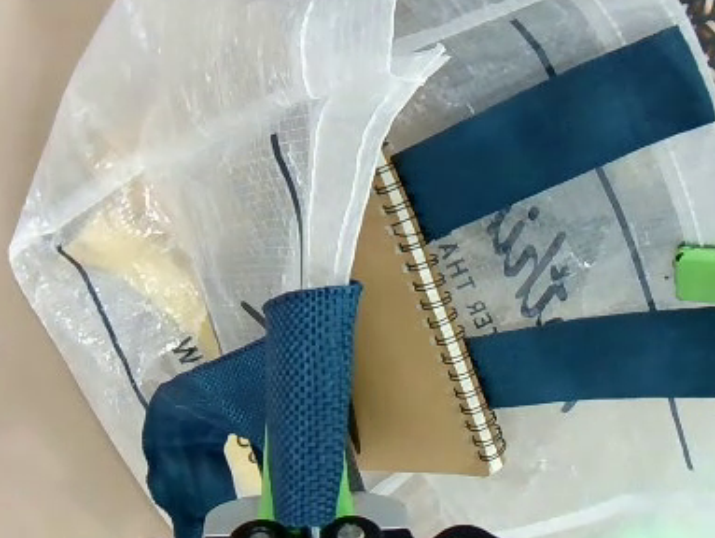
farther object (the surface at (312, 507) | the surface at (36, 441)): surface at (36, 441)
the surface at (348, 210)/the surface at (2, 105) closer to camera: surface at (348, 210)
the surface at (68, 283) ↔ the surface at (2, 105) distance (centimetres): 9.9
the surface at (10, 180) distance from viewpoint (centimetres): 30.0
depth to the surface at (55, 445) (centimetres): 30.9
lens-to-surface at (68, 283) distance (centimetres): 28.7
